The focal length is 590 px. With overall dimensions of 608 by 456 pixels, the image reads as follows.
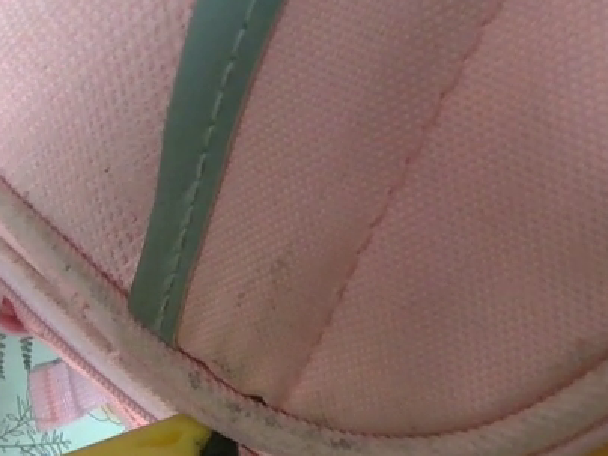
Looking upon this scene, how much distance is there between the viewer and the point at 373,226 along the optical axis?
0.248ft

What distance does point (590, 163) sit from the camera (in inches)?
2.39

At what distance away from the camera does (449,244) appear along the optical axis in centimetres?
7.1

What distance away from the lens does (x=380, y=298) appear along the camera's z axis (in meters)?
0.08

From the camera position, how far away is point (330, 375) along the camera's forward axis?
0.264ft

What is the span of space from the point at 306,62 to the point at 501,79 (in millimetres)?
24

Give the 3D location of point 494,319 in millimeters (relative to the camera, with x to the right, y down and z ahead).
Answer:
(23, 11, 69)

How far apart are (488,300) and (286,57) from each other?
0.04 meters

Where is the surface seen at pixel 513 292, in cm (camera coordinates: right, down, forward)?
(2.5, 0.8, 6.7)

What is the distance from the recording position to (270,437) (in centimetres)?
7.9

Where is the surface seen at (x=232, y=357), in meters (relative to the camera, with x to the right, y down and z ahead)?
(-0.010, 0.018, 0.084)

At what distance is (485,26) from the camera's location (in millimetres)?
66

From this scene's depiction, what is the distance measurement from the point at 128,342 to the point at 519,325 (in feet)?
0.18

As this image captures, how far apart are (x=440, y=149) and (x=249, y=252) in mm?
29

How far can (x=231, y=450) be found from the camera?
91 millimetres

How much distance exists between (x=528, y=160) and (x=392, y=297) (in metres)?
0.02

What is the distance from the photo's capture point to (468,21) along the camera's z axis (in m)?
0.07
